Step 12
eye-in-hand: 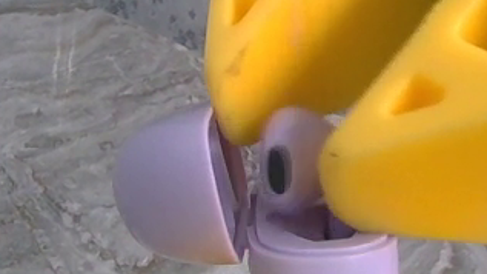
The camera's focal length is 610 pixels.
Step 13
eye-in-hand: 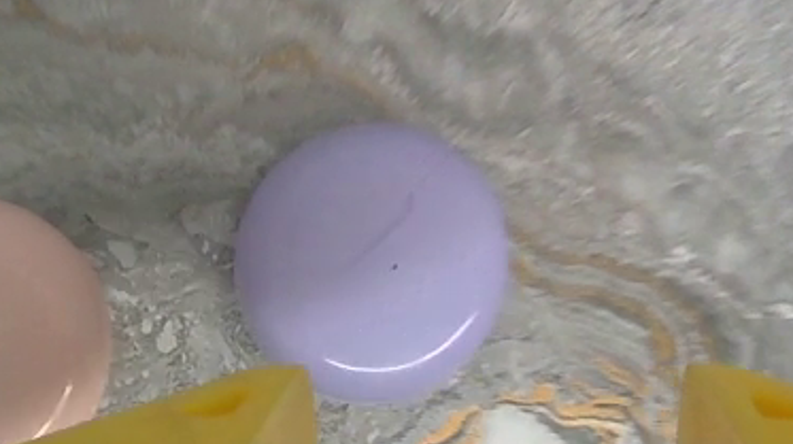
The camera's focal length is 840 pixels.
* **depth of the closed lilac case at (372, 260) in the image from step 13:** 14.3 cm.
